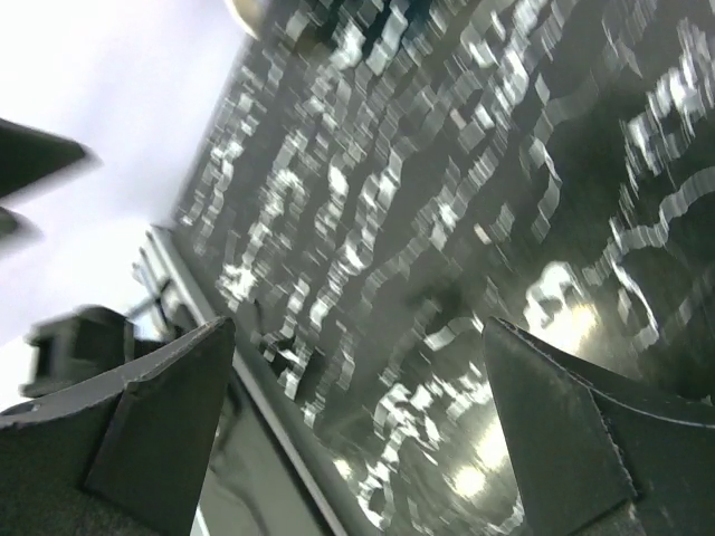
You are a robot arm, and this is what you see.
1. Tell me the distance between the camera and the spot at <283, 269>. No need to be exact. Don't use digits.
forty-two centimetres
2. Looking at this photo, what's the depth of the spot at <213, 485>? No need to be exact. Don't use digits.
forty-one centimetres
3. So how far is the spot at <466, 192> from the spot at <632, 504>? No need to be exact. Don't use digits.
twenty-four centimetres
